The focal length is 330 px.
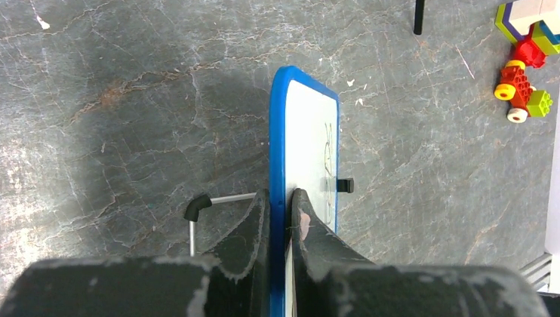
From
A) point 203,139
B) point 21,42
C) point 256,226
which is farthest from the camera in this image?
point 203,139

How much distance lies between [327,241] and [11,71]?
0.733 feet

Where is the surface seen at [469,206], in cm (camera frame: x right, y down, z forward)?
(30.2, 7.6, 51.2)

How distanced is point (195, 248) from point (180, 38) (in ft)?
0.556

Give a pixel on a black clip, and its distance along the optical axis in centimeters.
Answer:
(345, 186), 32.3 centimeters

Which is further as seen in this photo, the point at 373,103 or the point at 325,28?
the point at 373,103

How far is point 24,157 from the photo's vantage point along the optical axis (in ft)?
0.684

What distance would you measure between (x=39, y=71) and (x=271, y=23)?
0.179 meters

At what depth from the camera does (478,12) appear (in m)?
0.467

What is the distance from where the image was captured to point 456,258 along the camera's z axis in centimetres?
50.6

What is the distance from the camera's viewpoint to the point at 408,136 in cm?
41.1

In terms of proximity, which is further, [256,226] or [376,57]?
[376,57]

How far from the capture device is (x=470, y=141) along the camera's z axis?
0.491 metres

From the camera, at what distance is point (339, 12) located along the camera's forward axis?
0.329 metres

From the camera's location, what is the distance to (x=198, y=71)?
0.855 feet

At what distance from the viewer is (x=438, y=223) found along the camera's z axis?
46.9 cm

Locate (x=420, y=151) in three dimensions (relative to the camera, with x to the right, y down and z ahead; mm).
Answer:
(184, -10, 426)

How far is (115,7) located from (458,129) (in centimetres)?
45.3
